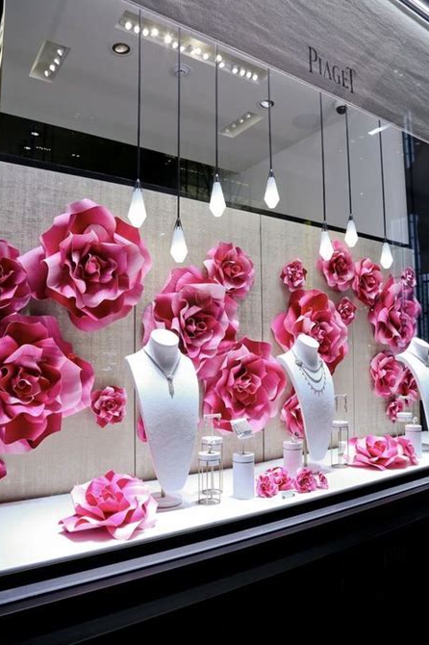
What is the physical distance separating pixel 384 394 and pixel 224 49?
1.61 m

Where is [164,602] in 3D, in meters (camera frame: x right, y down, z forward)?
(-0.09, 0.50, 0.85)

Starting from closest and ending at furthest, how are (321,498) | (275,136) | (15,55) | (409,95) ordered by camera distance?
(15,55), (321,498), (409,95), (275,136)

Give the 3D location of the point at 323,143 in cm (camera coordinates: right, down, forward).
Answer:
(46, -75, 199)

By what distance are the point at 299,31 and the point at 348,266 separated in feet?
3.68

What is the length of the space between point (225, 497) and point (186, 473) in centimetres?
18

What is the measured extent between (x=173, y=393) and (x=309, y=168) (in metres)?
1.22

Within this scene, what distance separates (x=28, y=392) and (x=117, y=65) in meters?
1.10

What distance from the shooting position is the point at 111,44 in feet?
4.92

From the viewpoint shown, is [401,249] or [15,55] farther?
[401,249]

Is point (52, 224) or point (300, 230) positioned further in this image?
point (300, 230)

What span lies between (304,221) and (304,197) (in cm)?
10

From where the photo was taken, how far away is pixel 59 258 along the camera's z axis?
127 centimetres

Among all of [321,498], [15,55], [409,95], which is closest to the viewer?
[15,55]

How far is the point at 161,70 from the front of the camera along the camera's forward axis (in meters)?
1.55

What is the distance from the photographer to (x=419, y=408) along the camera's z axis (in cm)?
199

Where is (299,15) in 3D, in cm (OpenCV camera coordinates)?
(23, -81, 125)

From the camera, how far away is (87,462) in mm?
1369

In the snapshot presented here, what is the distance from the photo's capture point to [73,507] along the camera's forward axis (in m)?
1.16

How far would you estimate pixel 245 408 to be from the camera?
1.68 metres

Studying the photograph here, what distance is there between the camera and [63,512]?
117cm

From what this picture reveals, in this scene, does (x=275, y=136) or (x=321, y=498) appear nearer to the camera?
(x=321, y=498)

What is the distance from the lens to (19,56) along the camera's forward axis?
1141 millimetres
